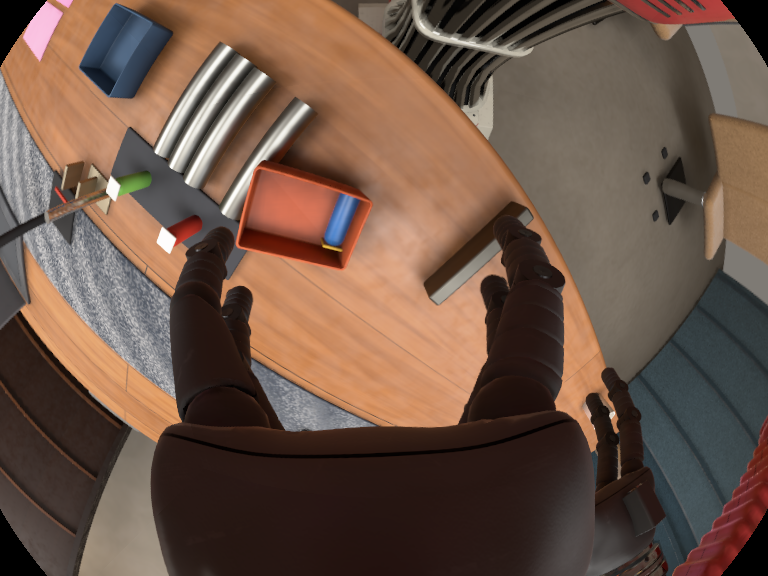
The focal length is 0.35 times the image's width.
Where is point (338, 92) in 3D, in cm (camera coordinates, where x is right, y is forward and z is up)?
(-5.4, 25.6, 23.3)

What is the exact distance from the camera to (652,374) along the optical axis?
5.921 ft

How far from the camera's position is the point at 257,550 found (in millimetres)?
17

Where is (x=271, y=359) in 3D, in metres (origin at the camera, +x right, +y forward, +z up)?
(-0.203, 0.441, -0.129)

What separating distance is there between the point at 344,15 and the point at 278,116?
0.16m

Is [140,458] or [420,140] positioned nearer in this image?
[420,140]

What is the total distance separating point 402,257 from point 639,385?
3.44 m

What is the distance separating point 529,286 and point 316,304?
35.4 cm

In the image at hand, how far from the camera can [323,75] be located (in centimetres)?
24.3

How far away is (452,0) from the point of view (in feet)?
0.70

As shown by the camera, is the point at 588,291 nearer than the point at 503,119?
No

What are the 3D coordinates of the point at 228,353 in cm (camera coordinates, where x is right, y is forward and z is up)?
(-3.6, 5.4, -1.5)

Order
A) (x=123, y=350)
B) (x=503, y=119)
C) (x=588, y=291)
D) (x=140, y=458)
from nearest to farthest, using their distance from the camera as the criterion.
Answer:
(x=123, y=350)
(x=503, y=119)
(x=588, y=291)
(x=140, y=458)

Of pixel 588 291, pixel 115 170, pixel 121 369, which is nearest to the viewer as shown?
pixel 115 170

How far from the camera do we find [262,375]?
451mm

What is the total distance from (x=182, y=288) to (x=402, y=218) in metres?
0.30

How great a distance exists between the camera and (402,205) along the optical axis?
33.2 cm

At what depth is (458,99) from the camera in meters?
0.62

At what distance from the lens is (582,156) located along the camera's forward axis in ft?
3.14

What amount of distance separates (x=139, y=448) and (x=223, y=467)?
3.58 meters

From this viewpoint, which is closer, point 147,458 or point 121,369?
point 121,369

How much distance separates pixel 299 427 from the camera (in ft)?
1.77

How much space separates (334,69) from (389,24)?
55.4 cm
